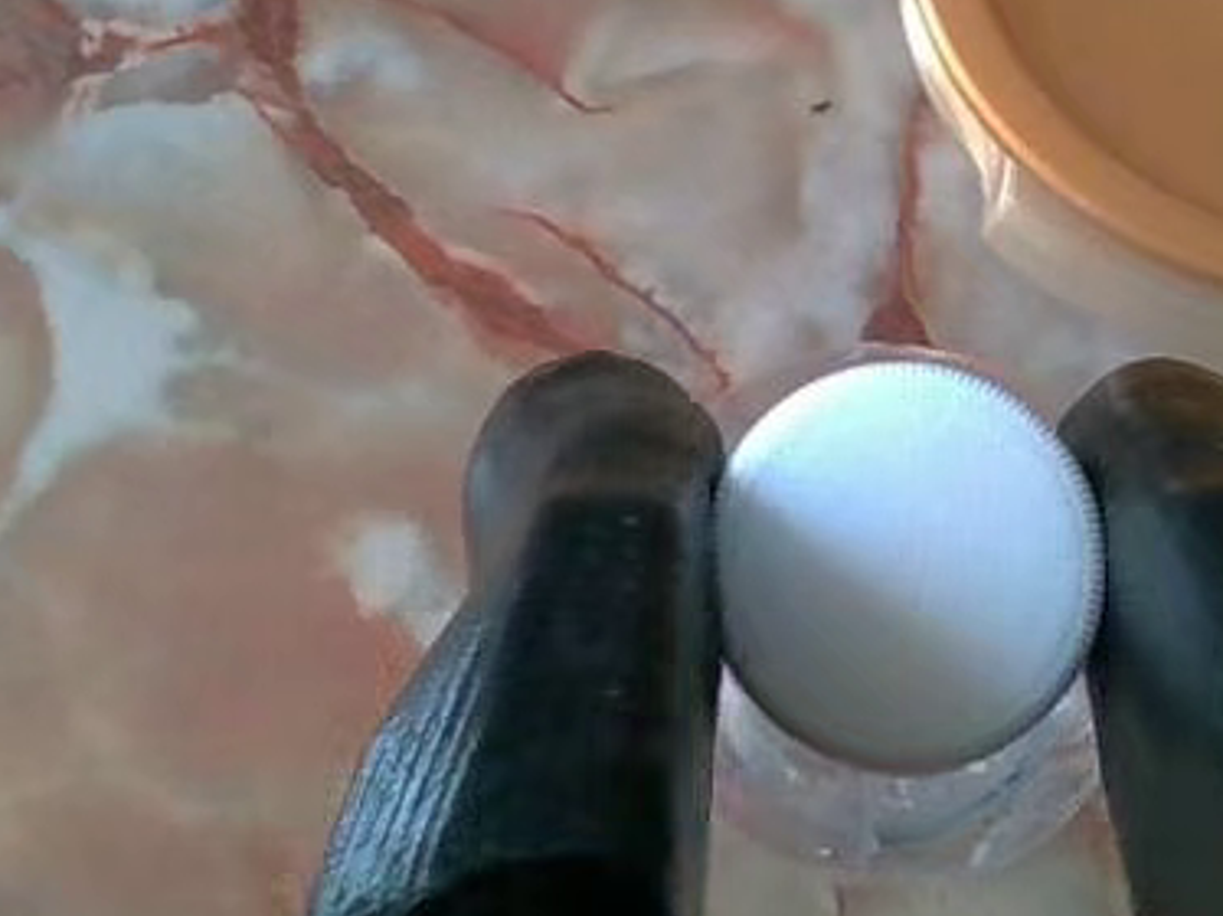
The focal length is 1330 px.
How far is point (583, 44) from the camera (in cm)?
22.6
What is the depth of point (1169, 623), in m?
0.07
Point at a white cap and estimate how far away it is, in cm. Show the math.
Pixel: (907, 531)
Endpoints: (910, 361), (910, 770)
Apparent size = 770 − 361 = 409 px
Actual size ≈ 2.7 cm
Depth = focal length × actual size / apparent size = 1330 × 2.7 / 409 = 8.8 cm
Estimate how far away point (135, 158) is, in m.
0.22
